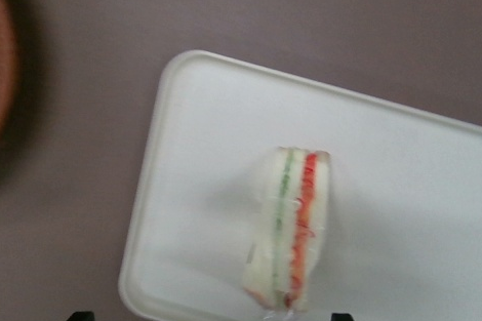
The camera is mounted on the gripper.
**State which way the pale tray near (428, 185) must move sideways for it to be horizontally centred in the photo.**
left

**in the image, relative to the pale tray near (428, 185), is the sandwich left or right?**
left

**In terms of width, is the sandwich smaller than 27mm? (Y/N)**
N

